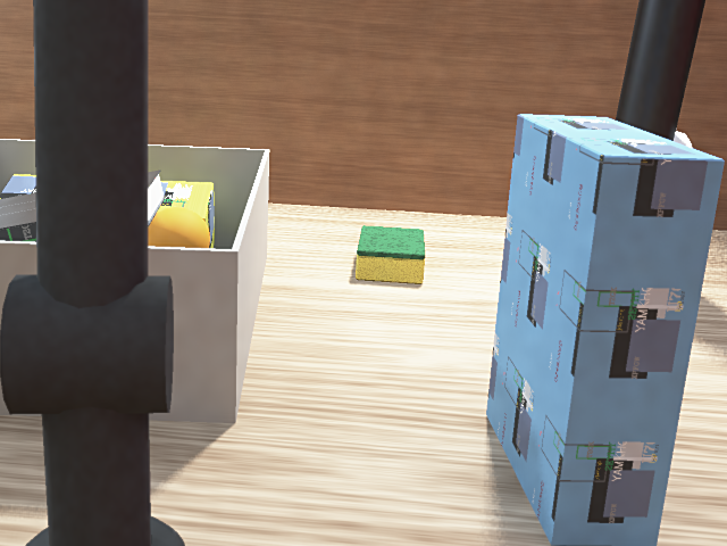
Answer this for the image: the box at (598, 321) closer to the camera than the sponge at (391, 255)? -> yes
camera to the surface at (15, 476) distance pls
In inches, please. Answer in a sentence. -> It's about 20.1 in away.
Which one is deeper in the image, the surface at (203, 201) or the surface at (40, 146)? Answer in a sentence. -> The surface at (203, 201) is further.
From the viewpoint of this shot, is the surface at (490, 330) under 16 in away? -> no
